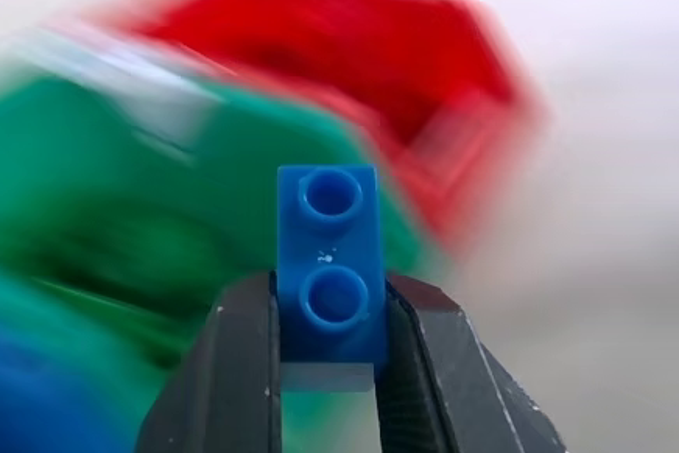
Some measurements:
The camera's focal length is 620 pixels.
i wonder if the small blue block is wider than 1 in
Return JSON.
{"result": false}
